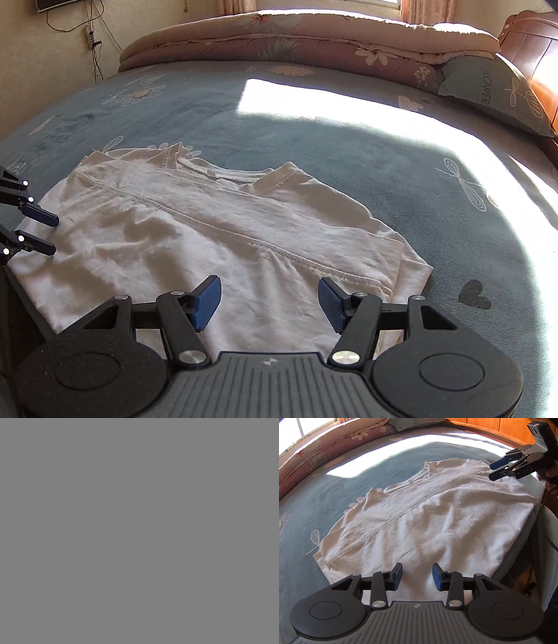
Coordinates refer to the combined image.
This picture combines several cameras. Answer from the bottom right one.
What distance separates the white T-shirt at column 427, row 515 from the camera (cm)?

22.1cm or so.

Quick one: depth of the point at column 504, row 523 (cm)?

Approximately 20.6cm.

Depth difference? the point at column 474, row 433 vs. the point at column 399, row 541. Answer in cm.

It's 44.0cm farther away.

